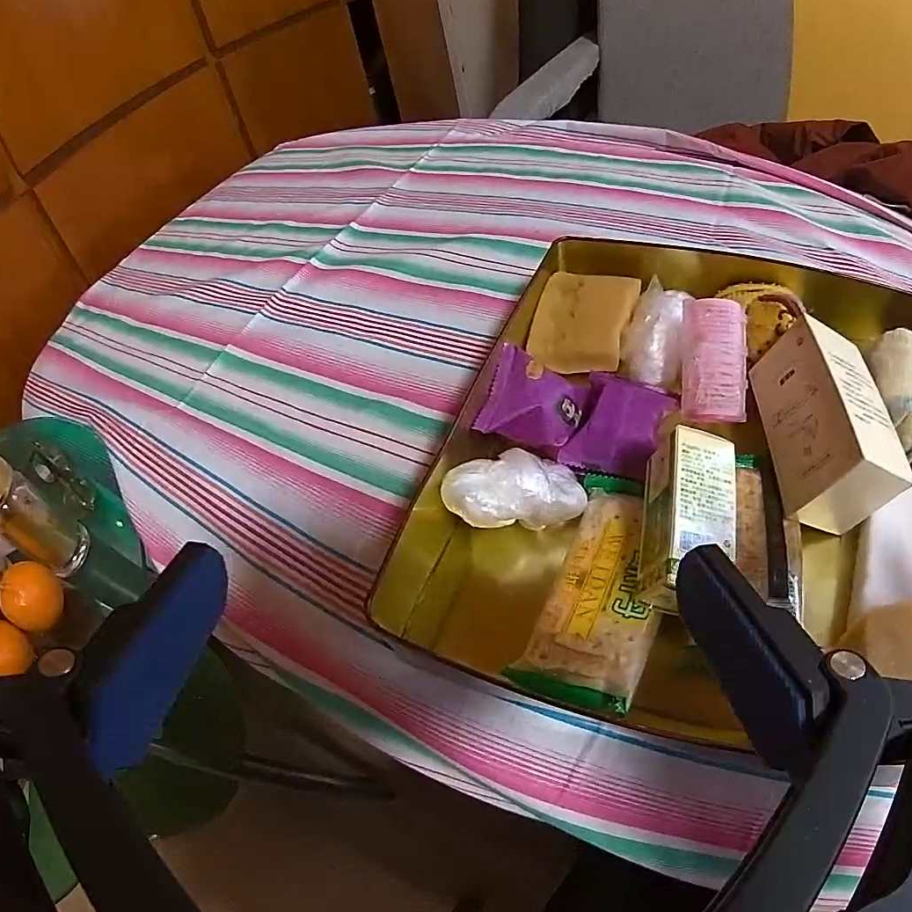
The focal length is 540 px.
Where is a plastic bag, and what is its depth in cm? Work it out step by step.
Position in the image: (508, 488)
Opposite edges: (512, 522), (515, 448)
Size in pixels = √((515 − 512)² + (522 − 448)²) = 74 px
Real size ≈ 3.4 cm
Depth = focal length × real size ÷ size in pixels = 540 × 3.4 ÷ 74 = 24.8 cm
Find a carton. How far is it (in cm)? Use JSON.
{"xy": [836, 453], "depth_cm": 18.8}
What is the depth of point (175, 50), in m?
0.641
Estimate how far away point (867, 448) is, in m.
0.177
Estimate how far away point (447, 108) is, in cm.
136.9
